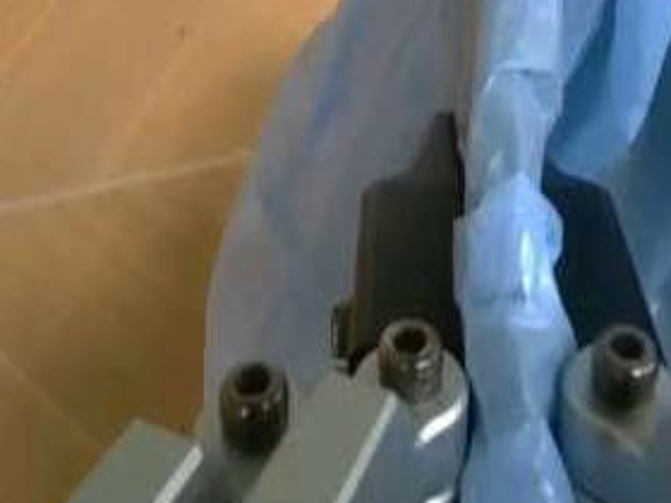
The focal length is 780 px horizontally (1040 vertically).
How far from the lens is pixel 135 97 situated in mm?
473

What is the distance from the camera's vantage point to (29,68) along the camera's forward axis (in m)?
0.48

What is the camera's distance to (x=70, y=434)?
42.1cm

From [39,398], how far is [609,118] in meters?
0.35

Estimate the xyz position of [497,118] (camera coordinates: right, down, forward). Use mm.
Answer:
(20, -12, 95)

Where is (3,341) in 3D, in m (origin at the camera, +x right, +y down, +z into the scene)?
(-0.173, 0.034, 0.433)

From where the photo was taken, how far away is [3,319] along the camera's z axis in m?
0.44

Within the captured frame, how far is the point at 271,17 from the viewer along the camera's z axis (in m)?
0.49

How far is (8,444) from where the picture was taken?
0.42 meters

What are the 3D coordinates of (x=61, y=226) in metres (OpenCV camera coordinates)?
(-0.151, -0.012, 0.451)

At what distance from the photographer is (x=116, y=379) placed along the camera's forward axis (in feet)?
1.41

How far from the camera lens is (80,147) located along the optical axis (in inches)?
18.29

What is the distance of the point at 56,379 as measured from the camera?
42.9 centimetres
